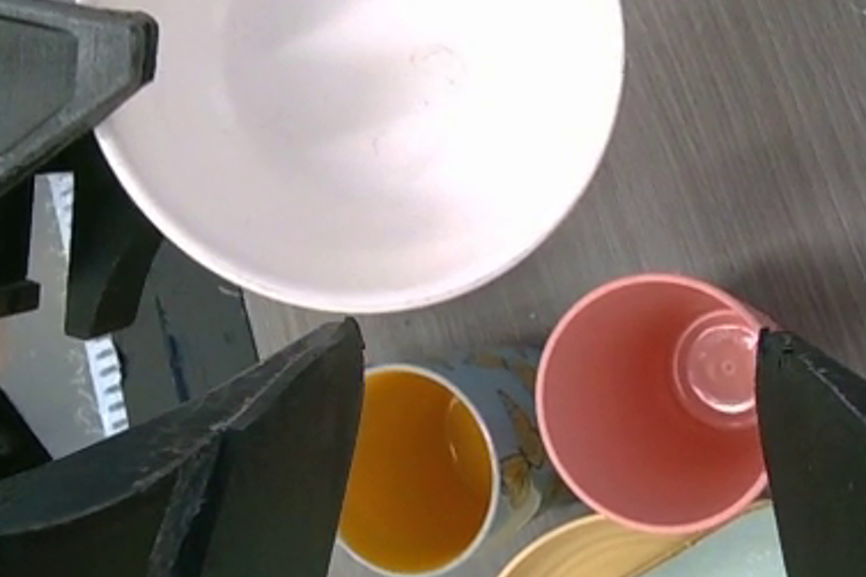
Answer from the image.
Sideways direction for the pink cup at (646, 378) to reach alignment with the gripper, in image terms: left.
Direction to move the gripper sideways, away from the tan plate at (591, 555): left.
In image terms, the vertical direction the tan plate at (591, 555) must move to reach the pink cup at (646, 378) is up.
